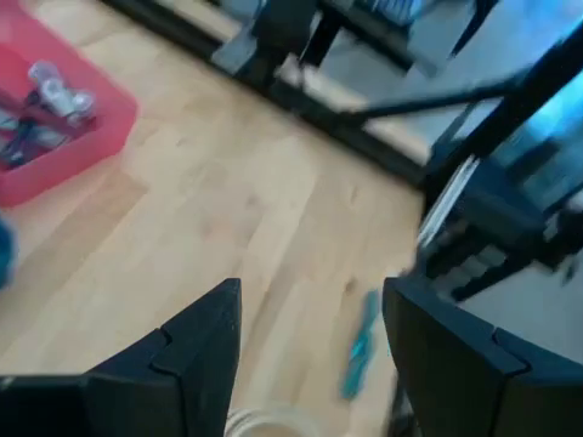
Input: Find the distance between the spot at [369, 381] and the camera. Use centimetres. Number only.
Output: 46
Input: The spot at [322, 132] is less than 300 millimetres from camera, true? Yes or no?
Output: no
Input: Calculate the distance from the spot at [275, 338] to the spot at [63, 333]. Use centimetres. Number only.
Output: 21
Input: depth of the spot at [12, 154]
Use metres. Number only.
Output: 0.42
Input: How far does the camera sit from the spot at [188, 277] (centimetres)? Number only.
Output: 44
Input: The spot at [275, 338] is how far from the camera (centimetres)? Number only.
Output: 44
